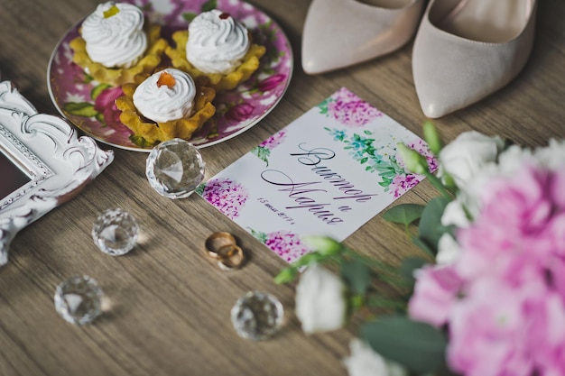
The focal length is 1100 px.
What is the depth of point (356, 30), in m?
0.727
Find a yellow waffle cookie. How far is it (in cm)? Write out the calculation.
Position in the image: (167, 128)
Edges: (120, 120), (215, 112)
Apparent size = √((215 - 120)² + (120 - 112)²) = 95 px
Real size ≈ 5.8 cm
Depth = focal length × real size / apparent size = 1100 × 5.8 / 95 = 67.2 cm
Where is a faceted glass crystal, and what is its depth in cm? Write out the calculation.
Position in the image: (175, 169)
Edges: (170, 197), (180, 139)
Apparent size = √((180 - 170)² + (197 - 139)²) = 59 px
Real size ≈ 3.5 cm
Depth = focal length × real size / apparent size = 1100 × 3.5 / 59 = 65.3 cm
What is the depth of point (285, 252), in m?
0.632
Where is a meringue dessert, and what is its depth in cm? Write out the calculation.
Position in the image: (164, 106)
Edges: (120, 114), (215, 96)
Apparent size = √((215 - 120)² + (114 - 96)²) = 97 px
Real size ≈ 5.9 cm
Depth = focal length × real size / apparent size = 1100 × 5.9 / 97 = 66.9 cm
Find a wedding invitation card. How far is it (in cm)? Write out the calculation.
Position in the image: (316, 176)
Edges: (224, 214), (413, 134)
Apparent size = √((413 - 224)² + (214 - 134)²) = 205 px
Real size ≈ 12.5 cm
Depth = focal length × real size / apparent size = 1100 × 12.5 / 205 = 67.1 cm
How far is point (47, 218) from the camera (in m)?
0.650
